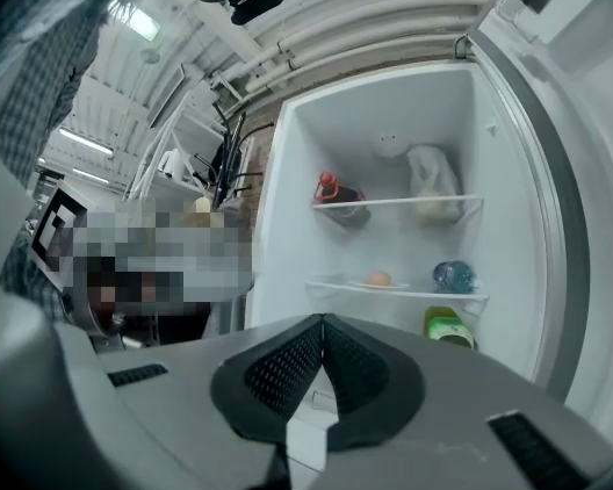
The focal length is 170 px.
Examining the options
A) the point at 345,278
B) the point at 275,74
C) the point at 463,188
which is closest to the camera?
the point at 463,188

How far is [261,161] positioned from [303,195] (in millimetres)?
1043

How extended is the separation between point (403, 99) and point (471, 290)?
0.460 meters

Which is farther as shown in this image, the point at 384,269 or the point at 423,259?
the point at 384,269

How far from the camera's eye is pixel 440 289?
0.387m

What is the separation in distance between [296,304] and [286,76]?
63.12 inches

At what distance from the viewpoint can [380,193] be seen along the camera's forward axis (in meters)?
0.616

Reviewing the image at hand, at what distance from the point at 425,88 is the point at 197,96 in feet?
7.084

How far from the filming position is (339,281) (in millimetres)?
632

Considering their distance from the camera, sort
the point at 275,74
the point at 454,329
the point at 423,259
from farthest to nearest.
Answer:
the point at 275,74
the point at 423,259
the point at 454,329

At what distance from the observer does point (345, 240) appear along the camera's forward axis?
2.185 feet

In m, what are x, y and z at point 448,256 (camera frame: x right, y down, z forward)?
(0.468, 0.043, 0.474)

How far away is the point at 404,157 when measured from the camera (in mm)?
457

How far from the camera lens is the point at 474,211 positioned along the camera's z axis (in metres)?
0.296

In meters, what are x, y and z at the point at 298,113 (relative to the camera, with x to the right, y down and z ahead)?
(-0.026, -0.331, 0.377)

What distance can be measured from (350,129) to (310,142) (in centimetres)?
11.4

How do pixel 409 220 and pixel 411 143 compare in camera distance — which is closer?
pixel 411 143

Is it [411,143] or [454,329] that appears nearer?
[454,329]

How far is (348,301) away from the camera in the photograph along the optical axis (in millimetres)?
649

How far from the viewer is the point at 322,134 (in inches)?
17.27

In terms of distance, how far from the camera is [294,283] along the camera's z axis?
0.407 metres

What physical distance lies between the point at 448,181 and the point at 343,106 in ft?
1.094

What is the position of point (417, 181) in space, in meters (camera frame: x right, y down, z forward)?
(0.317, -0.181, 0.426)
